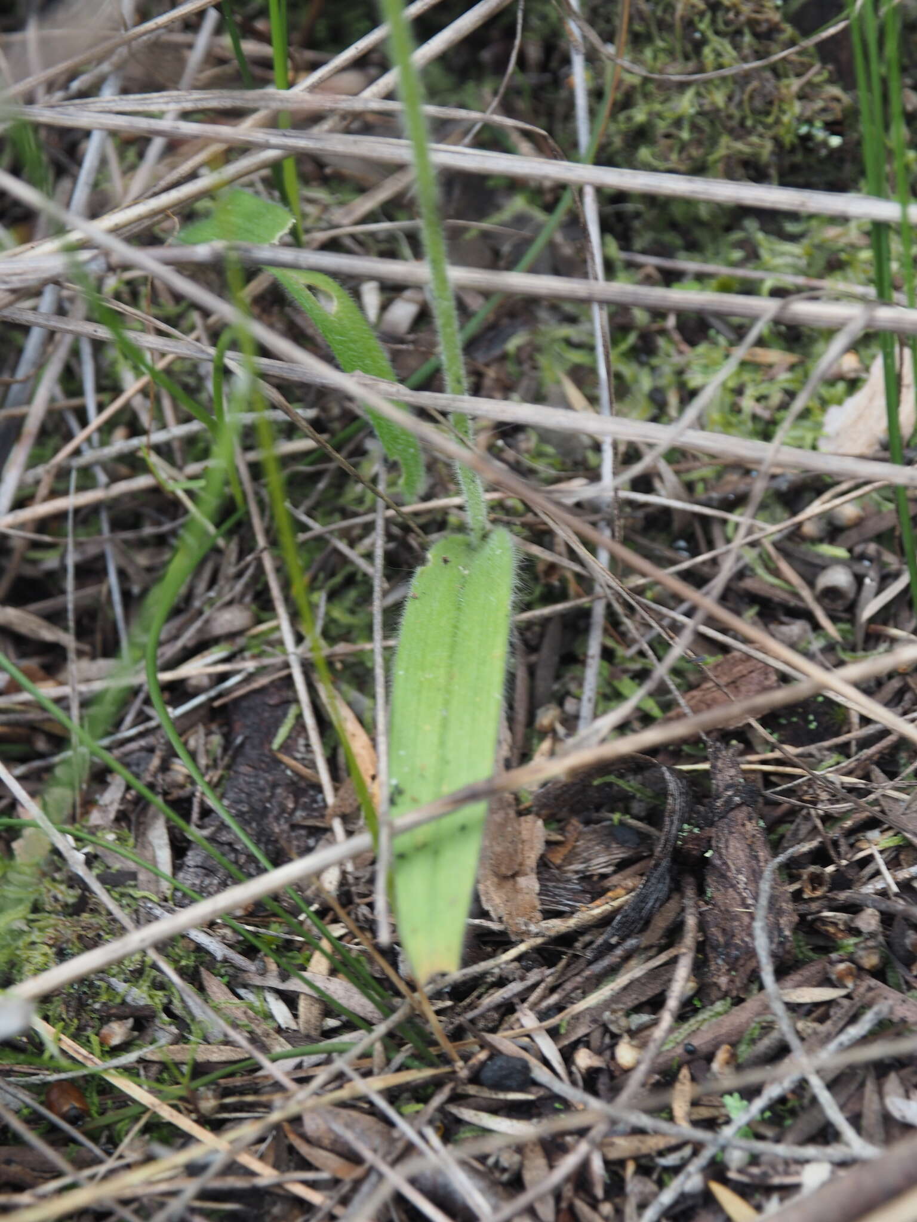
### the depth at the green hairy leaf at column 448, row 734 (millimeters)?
Close to 208 millimeters.

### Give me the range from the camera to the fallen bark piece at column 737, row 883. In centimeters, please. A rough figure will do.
Its depth is about 22 centimeters.

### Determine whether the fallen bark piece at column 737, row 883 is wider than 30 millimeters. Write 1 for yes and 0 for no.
0

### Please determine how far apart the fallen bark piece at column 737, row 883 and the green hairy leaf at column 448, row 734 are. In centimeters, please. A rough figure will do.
They're about 5 centimeters apart.

